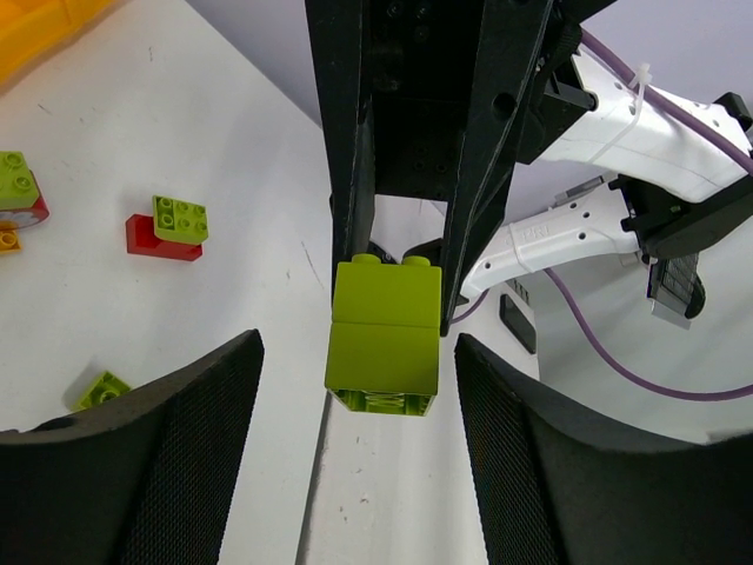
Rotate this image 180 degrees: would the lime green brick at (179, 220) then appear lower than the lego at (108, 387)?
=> Yes
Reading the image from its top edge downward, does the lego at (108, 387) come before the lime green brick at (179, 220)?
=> No
